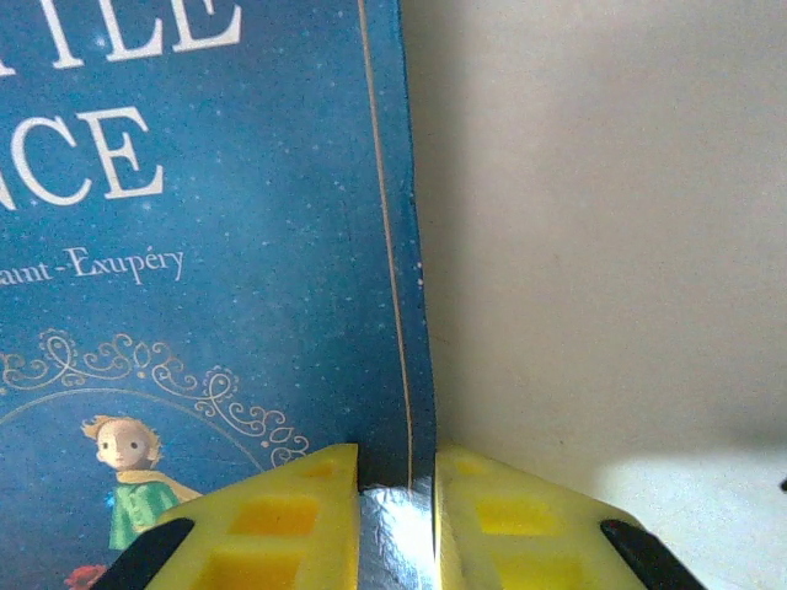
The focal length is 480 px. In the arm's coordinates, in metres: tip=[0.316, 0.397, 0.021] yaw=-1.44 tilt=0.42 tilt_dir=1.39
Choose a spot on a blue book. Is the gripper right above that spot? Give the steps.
Blue book: pixel (214, 322)
Going straight down, the gripper lands at: (397, 468)
Error right in the picture ≈ -0.025 m
Error up in the picture ≈ 0.033 m
Picture right, in the arm's axes = (cos(yaw), sin(yaw)) = (cos(-1.44), sin(-1.44)) = (0.130, -0.991)
Picture up, in the arm's axes = (-sin(yaw), cos(yaw)) = (0.991, 0.130)
Move = error right · picture right + error up · picture up = -0.025 · (0.130, -0.991) + 0.033 · (0.991, 0.130) = (0.029, 0.029) m
Target = tip + move = (0.316, 0.397) + (0.029, 0.029) = (0.345, 0.426) m
Length of the move = √(0.029² + 0.029²) = 0.041 m
Lined up (within 0.02 m)? 0.041 ≥ 0.02, so no
